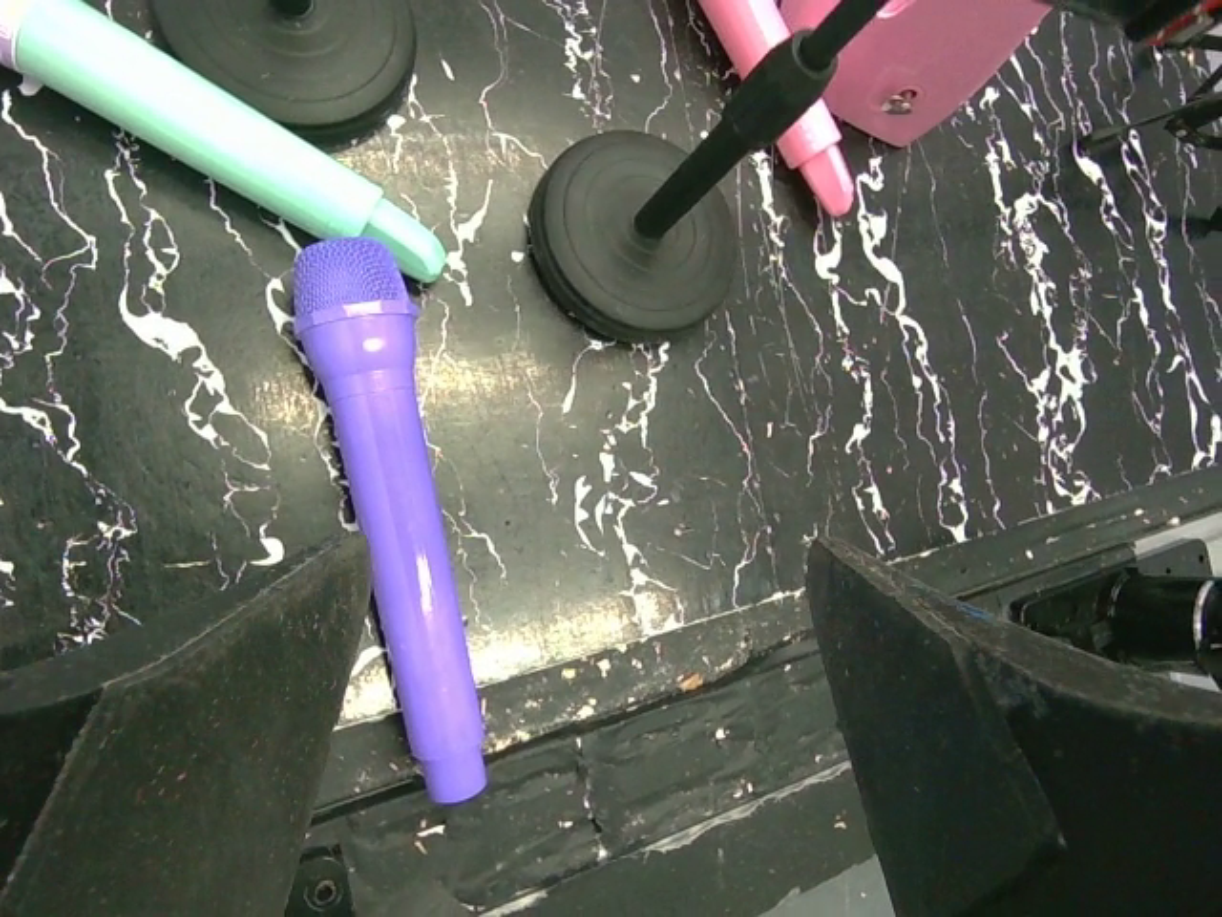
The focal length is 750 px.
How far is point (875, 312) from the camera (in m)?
0.447
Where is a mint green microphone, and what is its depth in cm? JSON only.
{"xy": [62, 42], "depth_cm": 26.7}
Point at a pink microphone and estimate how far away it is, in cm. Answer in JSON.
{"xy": [804, 144], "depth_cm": 40.7}
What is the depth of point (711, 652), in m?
0.393
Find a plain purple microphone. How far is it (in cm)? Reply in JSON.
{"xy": [354, 310], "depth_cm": 28.7}
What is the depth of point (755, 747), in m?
0.394
